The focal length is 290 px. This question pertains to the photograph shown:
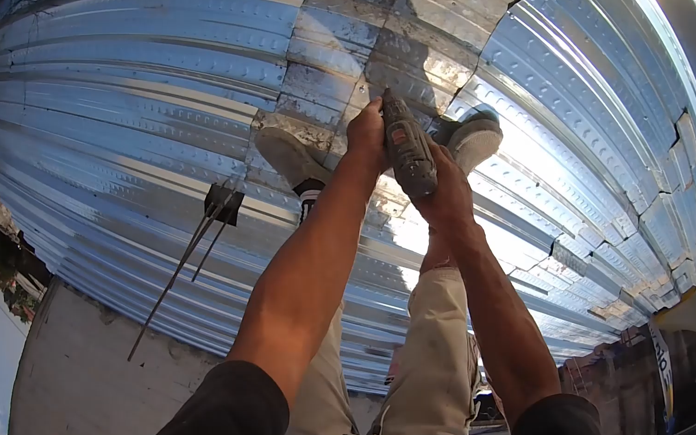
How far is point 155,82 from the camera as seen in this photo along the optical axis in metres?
0.60

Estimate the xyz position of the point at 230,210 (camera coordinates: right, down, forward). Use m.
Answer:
(-0.379, -0.028, 0.869)

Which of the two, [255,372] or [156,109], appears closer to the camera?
[255,372]

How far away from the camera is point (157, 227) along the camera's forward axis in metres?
1.01

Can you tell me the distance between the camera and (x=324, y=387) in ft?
1.25

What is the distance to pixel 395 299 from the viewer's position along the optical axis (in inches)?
45.07

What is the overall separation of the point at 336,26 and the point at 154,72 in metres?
0.53

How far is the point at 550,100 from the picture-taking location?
0.50m

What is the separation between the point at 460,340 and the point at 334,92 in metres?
0.58

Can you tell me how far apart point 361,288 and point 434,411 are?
2.485 ft

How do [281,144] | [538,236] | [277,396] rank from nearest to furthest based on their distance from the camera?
[277,396], [281,144], [538,236]

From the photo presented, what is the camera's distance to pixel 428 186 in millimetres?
328

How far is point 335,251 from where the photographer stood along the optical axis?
302mm

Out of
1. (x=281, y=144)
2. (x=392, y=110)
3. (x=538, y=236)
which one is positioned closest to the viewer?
(x=392, y=110)

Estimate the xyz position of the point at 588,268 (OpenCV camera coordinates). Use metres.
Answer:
(1.016, 0.185, 0.865)

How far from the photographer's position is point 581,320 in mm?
1167

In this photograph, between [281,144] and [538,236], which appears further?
[538,236]

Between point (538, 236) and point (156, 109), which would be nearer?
point (156, 109)

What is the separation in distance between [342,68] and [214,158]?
500mm

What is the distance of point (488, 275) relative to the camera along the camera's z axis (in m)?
0.30

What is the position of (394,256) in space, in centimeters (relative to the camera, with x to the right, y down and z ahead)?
(17.2, 14.3, 103.3)

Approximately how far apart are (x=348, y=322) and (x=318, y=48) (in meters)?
1.34

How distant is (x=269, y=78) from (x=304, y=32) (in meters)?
0.16
